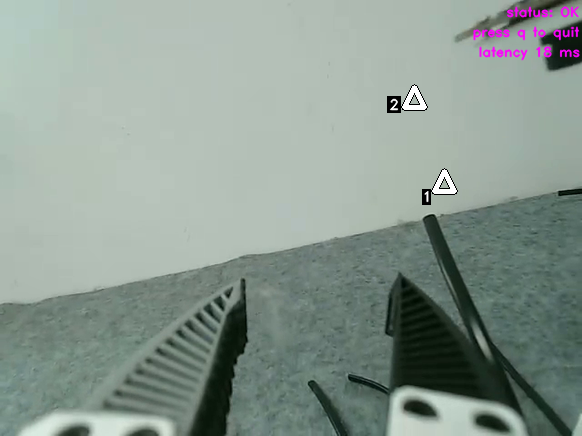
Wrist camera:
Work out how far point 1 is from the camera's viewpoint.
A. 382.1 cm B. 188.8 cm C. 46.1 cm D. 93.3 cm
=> C.
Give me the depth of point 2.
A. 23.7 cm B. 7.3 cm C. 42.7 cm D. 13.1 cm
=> C.
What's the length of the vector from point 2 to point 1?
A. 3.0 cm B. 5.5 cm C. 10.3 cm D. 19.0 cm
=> C.
